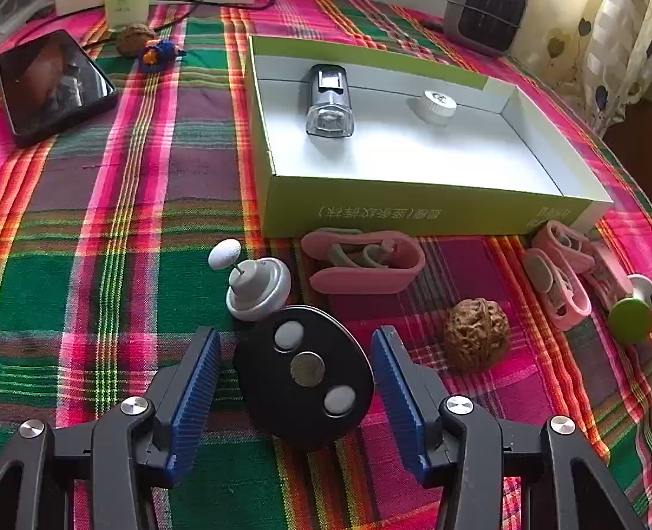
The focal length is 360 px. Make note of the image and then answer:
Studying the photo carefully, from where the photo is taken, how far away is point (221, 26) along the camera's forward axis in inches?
10.99

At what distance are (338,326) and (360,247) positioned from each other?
4.7 cm

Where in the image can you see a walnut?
(479, 334)

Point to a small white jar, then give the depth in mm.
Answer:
(434,107), 232 mm

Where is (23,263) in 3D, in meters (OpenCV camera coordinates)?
(-0.129, 0.002, 0.117)

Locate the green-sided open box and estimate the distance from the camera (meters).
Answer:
(414, 207), 0.154 meters

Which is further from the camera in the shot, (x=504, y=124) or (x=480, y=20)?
(x=480, y=20)

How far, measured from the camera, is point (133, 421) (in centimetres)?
6.5

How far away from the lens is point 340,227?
155mm

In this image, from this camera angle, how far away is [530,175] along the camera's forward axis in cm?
24.5

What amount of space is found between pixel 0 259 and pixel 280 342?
0.133 meters

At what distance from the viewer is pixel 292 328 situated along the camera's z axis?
0.110 meters

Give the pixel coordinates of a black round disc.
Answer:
[305,376]

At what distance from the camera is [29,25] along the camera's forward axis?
0.252 meters

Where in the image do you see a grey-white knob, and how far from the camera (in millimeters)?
[257, 290], 121 millimeters

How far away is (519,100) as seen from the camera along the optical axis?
0.886 feet

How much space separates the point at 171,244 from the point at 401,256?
97mm

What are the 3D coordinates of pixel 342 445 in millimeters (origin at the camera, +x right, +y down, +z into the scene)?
(7, 62, 115)

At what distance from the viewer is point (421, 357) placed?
0.141 meters

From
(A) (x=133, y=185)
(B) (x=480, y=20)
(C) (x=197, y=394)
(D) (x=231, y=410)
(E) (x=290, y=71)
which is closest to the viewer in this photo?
(C) (x=197, y=394)

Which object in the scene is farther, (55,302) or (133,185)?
(133,185)

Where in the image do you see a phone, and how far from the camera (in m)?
[54, 86], 0.171 m

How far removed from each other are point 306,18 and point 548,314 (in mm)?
375
